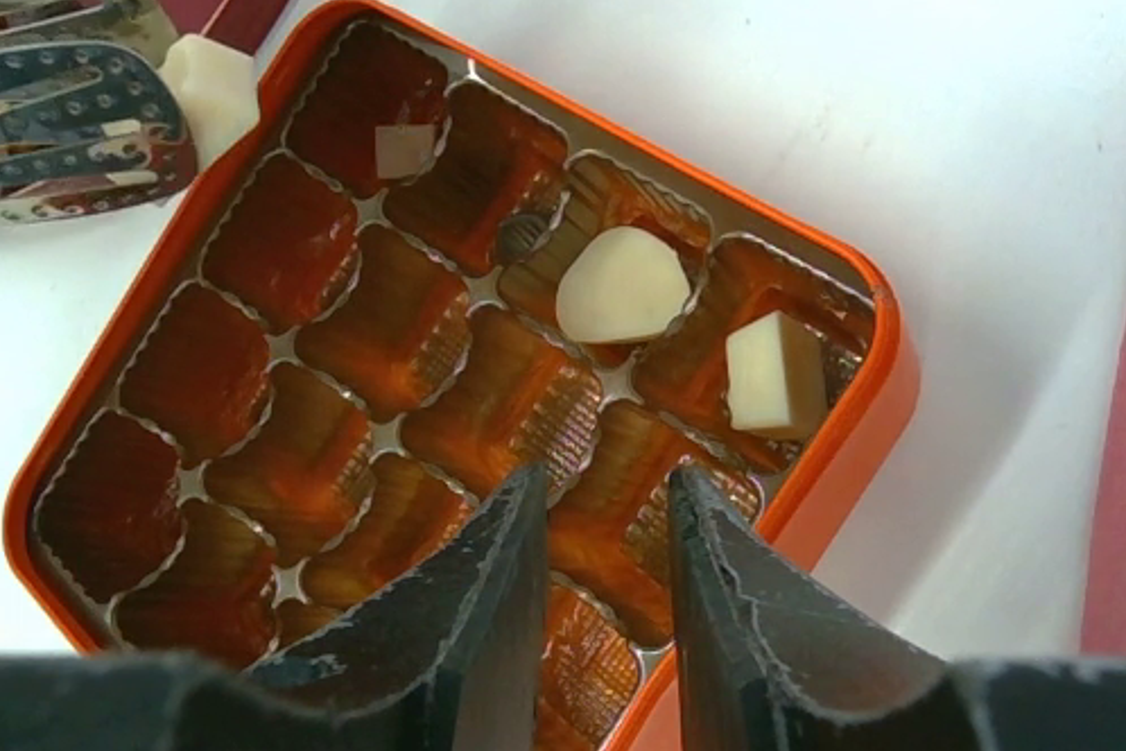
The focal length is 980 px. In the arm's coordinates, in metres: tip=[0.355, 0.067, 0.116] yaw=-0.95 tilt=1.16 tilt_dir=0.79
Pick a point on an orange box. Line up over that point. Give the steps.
Orange box: at (197, 539)
Spot straight below the gripper: (755, 536)
Error right in the image ≈ -0.146 m
Error up in the image ≈ 0.000 m
Image right, in the arm's axes = (cos(yaw), sin(yaw)) = (cos(-0.95), sin(-0.95)) = (0.582, -0.813)
Image up, in the arm's axes = (-sin(yaw), cos(yaw)) = (0.813, 0.582)
Move = error right × image right + error up × image up = -0.146 × (0.582, -0.813) + 0.000 × (0.813, 0.582) = (-0.085, 0.119) m
Target = tip + move = (0.355, 0.067) + (-0.085, 0.119) = (0.270, 0.186) m
Length of the move = √((-0.085)² + 0.119²) = 0.146 m
Already lined up (within 0.02 m)? 0.146 ≥ 0.02, so no
